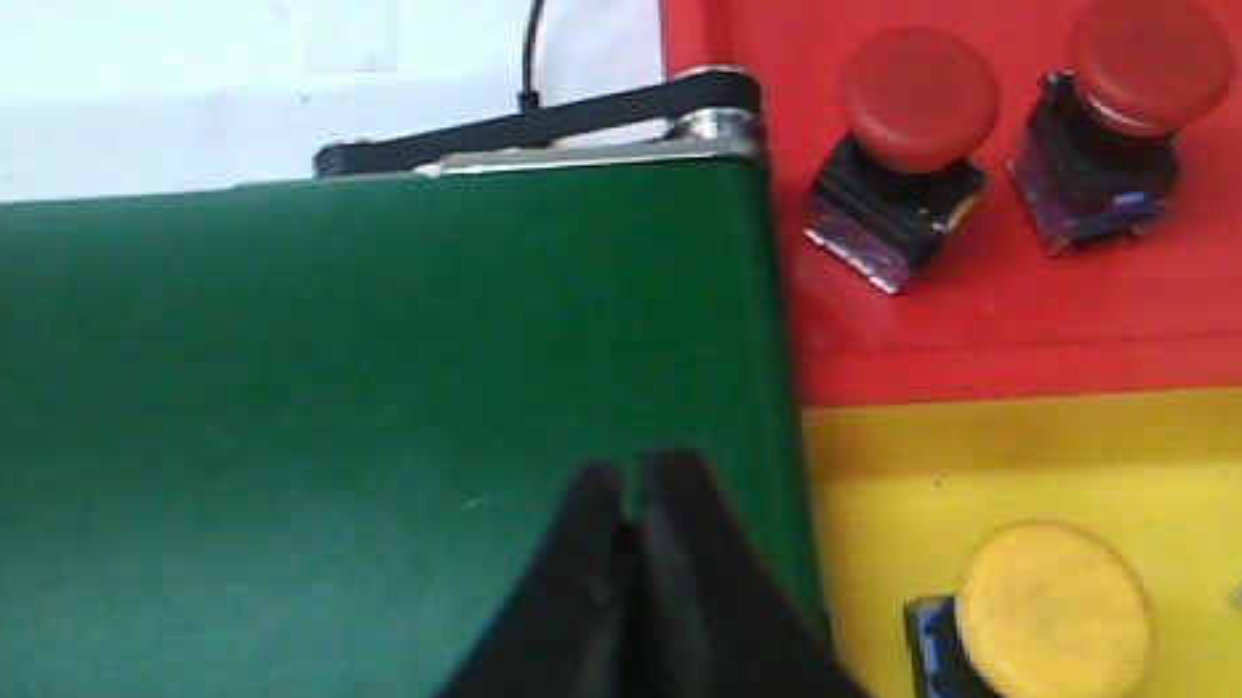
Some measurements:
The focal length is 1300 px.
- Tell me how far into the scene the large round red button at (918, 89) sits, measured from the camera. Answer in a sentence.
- Relative to the camera, the large round red button at (918, 89) sits at a depth of 310 millimeters.
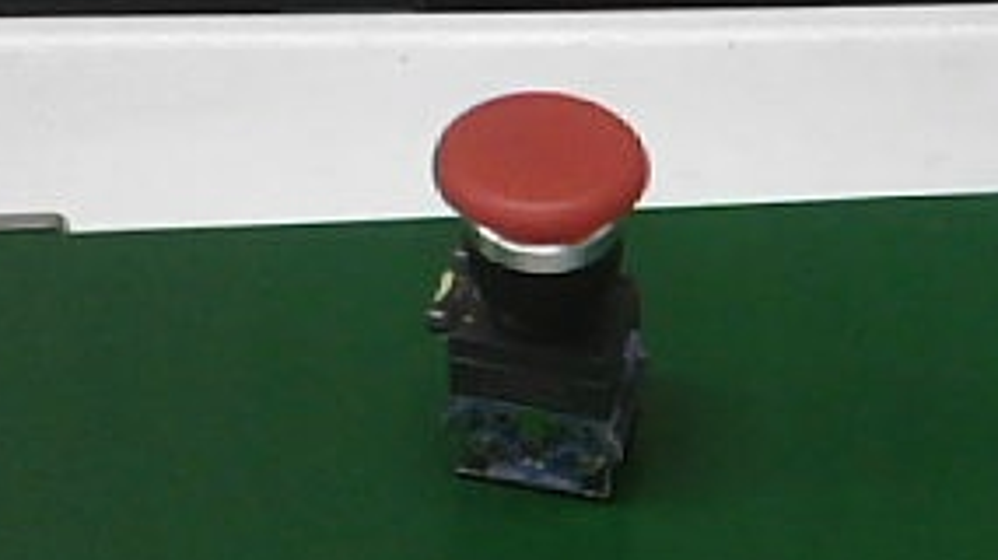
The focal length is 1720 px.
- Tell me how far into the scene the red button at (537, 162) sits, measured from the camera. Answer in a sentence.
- Relative to the camera, the red button at (537, 162) sits at a depth of 310 millimeters.
